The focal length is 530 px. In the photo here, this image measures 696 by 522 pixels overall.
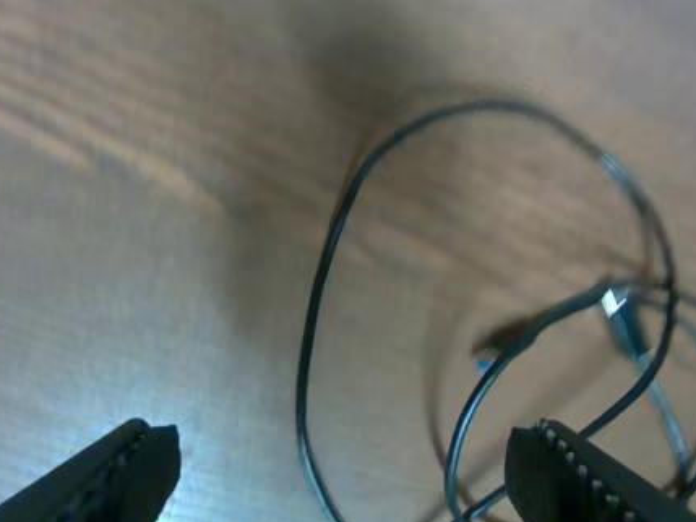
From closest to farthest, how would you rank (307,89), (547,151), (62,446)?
(62,446) < (307,89) < (547,151)

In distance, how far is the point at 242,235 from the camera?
24.2 centimetres

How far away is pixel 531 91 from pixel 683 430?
20.2 cm

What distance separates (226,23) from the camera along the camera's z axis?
0.252 metres

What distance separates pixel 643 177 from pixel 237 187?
0.224 meters

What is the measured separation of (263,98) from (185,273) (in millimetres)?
91

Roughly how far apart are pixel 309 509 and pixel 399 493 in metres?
0.043

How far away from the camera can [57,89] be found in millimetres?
232

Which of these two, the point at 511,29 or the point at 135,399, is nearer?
the point at 135,399

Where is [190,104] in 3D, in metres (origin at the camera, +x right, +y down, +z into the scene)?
(-0.073, -0.072, 0.244)

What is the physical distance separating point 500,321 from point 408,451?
7.9 centimetres

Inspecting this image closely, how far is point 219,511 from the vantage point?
226 millimetres

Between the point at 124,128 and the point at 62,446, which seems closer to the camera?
the point at 62,446

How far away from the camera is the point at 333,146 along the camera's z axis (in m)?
0.257

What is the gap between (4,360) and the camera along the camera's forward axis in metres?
0.215

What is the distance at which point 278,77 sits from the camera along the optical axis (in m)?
0.255

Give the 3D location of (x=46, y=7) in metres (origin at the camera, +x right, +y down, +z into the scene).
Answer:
(-0.136, -0.114, 0.235)

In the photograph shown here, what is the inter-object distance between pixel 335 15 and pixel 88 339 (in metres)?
0.193

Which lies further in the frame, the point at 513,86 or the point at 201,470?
the point at 513,86

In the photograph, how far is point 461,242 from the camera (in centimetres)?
26.7

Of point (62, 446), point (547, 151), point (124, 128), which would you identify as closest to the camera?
point (62, 446)

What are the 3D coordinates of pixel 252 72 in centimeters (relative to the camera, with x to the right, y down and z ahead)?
(-4.6, -9.0, 25.2)

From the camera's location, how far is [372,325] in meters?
0.251
